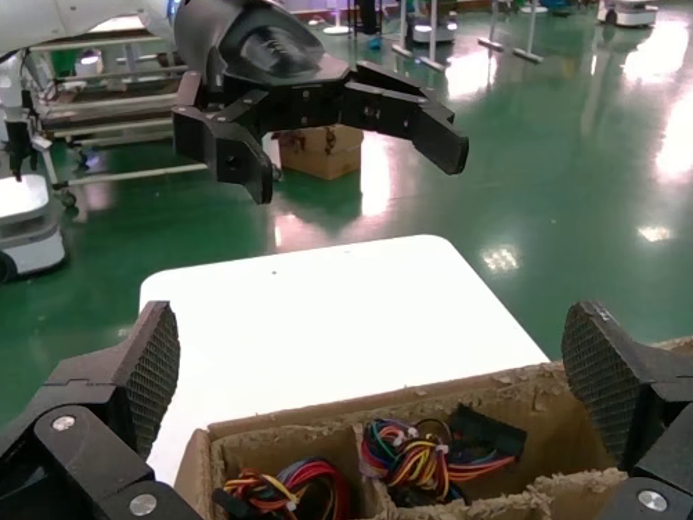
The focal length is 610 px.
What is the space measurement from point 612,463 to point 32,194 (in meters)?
1.946

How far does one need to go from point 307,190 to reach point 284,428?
232.8 cm

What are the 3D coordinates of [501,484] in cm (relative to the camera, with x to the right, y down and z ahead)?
(11.2, 16.3, 43.4)

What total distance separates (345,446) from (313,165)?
250.8cm

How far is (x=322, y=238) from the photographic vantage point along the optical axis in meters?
2.321

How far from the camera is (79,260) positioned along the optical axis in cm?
212.4

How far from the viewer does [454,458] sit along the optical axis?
1.291 ft

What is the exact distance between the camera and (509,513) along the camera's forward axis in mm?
367

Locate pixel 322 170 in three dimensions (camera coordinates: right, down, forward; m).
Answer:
(-0.111, -0.410, 2.812)

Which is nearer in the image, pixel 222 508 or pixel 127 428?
pixel 127 428

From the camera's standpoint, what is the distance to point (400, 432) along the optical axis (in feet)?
1.260

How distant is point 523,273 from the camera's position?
7.018ft

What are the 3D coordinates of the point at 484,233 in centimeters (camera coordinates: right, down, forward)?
(53.4, -10.3, 236.3)

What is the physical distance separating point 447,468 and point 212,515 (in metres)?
0.150

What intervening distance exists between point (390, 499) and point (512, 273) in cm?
185.4

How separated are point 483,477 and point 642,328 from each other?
1.679m

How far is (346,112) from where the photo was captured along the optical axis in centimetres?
36.2

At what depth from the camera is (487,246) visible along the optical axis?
2282 millimetres

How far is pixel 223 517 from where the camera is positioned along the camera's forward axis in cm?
34.7
